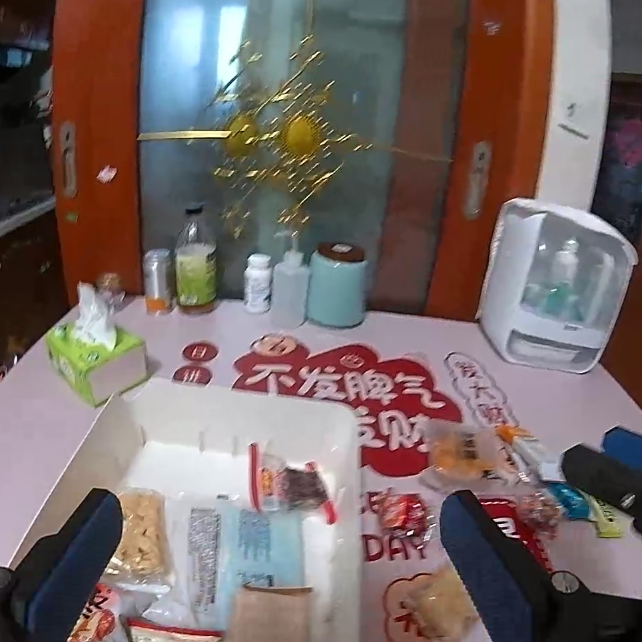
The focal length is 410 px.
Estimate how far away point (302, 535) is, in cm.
34.3
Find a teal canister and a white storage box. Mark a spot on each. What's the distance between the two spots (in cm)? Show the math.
Teal canister: at (336, 265), depth ≈ 62.4 cm
White storage box: at (177, 439), depth ≈ 42.2 cm
Offset across the image ≈ 31.5 cm
Depth offset = 62.4 - 42.2 = 20.2 cm
Distance = sqrt(offset across the image^2 + depth offset^2) = sqrt(31.5^2 + 20.2^2) = 37.4 cm
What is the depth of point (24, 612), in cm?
6.0
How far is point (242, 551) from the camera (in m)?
0.299
